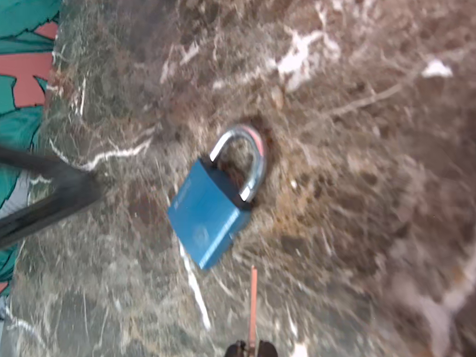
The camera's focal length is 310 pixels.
> Figure out the length of the padlock @ x=209, y=211.
0.071 meters.
